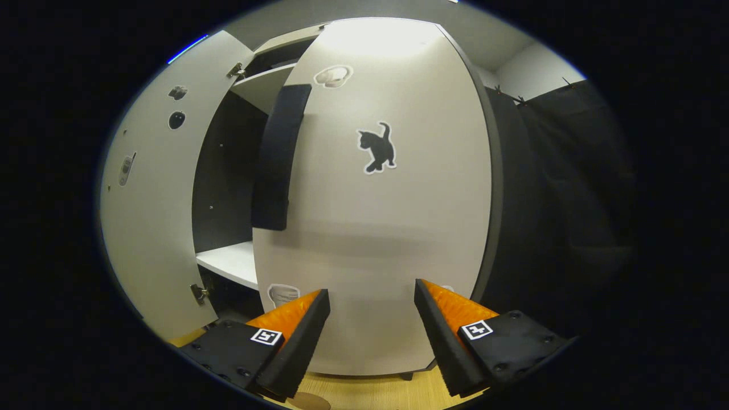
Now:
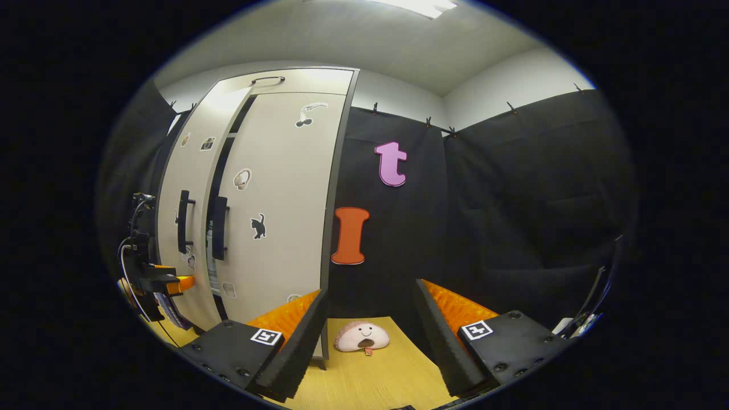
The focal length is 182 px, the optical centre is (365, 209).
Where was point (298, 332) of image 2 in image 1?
on the gripper
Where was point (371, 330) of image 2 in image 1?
hidden
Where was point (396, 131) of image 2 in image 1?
hidden
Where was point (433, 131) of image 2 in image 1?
[505, 99]
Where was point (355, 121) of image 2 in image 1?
hidden
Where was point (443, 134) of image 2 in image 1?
[515, 103]
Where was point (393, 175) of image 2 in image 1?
hidden
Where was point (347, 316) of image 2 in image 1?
hidden
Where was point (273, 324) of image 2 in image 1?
on the gripper
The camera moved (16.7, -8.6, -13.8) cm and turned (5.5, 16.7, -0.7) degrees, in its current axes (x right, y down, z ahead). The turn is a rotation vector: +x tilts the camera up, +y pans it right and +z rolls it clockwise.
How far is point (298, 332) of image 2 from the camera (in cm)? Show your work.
Match in image 1: it moves with the camera, so can't triangulate
Estimated depth ≈ 7.4 cm
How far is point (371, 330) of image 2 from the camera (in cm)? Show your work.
Match in image 1: hidden, so can't triangulate
Estimated depth ≈ 50.9 cm
